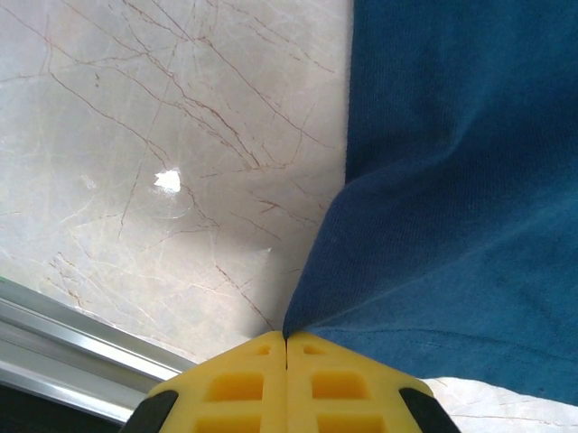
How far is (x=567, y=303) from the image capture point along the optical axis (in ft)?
0.437

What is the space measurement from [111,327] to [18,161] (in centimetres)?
6.3

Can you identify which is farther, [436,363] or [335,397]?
[436,363]

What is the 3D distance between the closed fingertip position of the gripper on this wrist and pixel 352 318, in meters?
0.035

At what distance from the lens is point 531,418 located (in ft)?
0.548

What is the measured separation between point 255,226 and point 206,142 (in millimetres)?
31

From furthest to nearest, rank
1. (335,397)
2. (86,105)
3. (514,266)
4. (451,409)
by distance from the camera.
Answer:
1. (451,409)
2. (514,266)
3. (86,105)
4. (335,397)

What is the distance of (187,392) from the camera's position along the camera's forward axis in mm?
62

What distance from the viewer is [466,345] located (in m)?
0.138

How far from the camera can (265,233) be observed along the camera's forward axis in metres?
0.116

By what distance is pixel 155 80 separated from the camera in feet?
0.310

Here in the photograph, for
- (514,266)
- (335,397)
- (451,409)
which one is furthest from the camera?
(451,409)

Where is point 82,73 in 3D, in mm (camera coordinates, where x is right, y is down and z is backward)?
(-53, -38, -93)

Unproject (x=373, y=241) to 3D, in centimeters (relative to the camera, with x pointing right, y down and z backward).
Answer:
(2.7, 0.7, -10.9)

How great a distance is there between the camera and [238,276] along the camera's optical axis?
122 mm

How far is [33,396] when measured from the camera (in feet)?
0.459

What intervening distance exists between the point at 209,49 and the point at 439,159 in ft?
0.240

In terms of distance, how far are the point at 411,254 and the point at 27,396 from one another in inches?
6.13

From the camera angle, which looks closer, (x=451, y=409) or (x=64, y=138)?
(x=64, y=138)

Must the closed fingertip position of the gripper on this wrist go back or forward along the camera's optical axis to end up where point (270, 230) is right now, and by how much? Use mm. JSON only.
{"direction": "forward", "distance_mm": 23}

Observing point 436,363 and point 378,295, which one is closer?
point 378,295

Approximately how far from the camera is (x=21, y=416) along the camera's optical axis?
135 mm

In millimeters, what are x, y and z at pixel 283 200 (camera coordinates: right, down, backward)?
(0, -5, -112)

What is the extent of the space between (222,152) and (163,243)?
0.036 m

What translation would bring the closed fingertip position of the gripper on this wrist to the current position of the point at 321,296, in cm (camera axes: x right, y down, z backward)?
(1.1, -1.1, -1.4)

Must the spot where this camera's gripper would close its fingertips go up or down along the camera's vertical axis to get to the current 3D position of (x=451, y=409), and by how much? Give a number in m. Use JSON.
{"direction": "down", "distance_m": 0.053}
